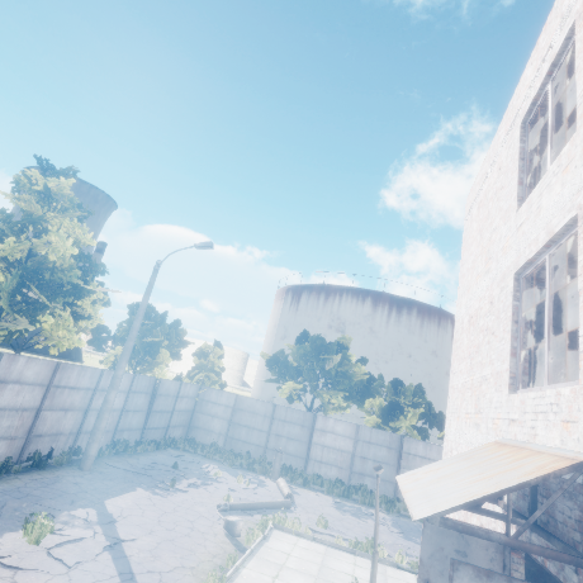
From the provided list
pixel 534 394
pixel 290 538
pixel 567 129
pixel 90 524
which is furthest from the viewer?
pixel 290 538

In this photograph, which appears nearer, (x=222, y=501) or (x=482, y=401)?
(x=482, y=401)

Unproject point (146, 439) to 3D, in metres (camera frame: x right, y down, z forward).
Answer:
(-8.38, 8.35, 24.73)

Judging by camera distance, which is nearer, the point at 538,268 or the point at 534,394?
the point at 534,394

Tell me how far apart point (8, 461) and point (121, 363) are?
4.88 m

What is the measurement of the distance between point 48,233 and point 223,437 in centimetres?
1861

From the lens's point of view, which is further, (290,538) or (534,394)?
(290,538)

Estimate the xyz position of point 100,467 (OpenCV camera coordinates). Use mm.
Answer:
(-8041, 7263, 18200)

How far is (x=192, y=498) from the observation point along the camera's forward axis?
16918mm

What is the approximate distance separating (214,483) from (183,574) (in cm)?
961

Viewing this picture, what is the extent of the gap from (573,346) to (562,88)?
592 centimetres

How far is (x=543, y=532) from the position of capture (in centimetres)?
506

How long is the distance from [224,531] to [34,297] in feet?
35.2

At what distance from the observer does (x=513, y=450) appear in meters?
5.83

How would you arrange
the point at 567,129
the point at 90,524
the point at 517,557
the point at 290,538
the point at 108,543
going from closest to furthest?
the point at 517,557
the point at 567,129
the point at 108,543
the point at 90,524
the point at 290,538

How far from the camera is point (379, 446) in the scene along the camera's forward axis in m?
27.6

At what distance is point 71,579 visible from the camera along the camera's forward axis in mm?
9339

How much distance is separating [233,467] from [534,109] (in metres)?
23.1

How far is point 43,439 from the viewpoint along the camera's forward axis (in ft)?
55.4

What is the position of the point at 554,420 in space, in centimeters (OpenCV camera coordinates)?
(329, 157, 524)

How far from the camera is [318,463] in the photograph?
28053 mm

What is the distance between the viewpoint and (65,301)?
16.1 m

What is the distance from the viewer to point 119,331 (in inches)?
1265
